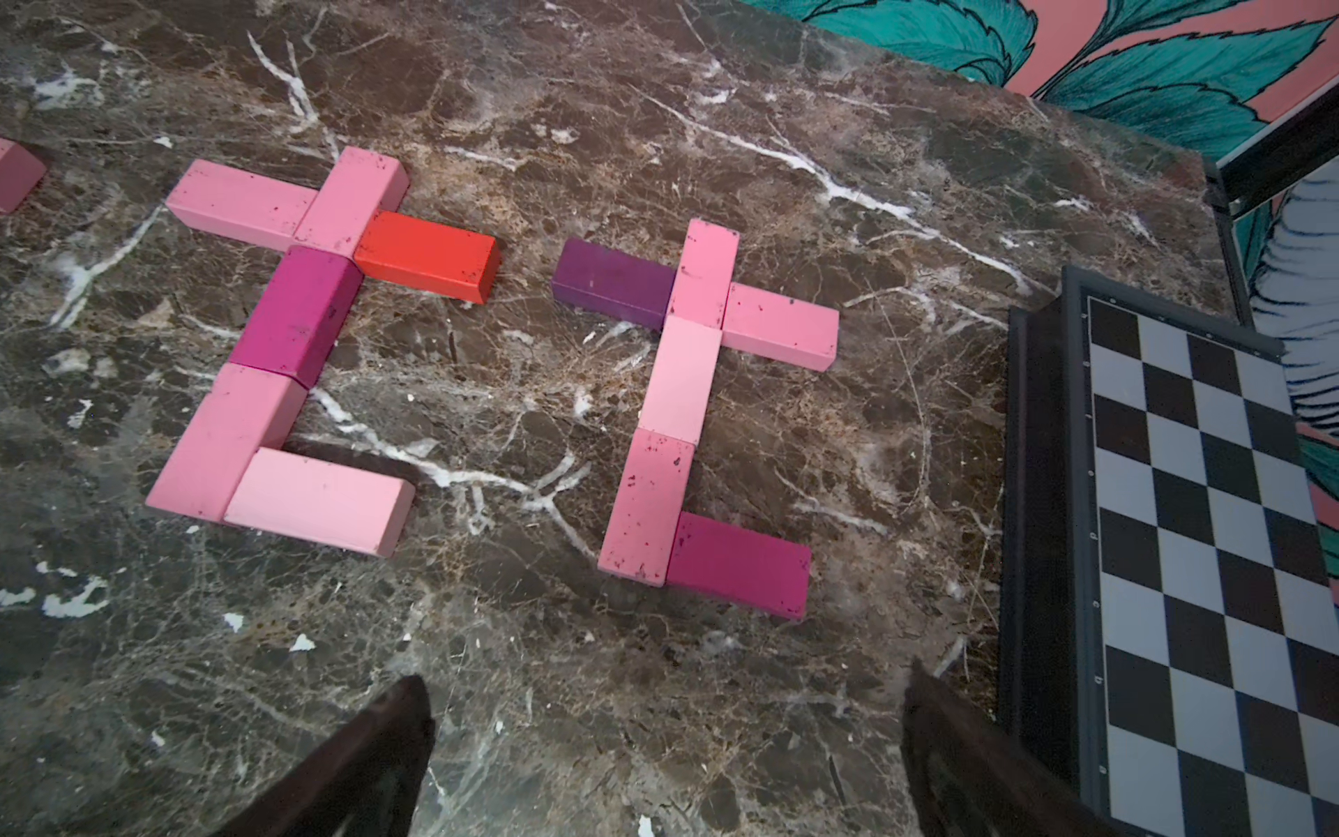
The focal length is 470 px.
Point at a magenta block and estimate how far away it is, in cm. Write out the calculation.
Position in the image: (286, 344)
Opposite edges: (272, 372), (327, 252)
Apparent span = √((327 − 272)² + (372 − 252)²) = 132 px
Actual span ≈ 5.9 cm
Distance from the camera = focal length × actual span / apparent span = 470 × 5.9 / 132 = 21.0 cm
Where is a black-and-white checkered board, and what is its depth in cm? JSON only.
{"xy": [1178, 457], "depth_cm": 22.2}
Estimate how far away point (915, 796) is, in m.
0.090
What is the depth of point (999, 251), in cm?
30.1
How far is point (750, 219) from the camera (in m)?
0.283
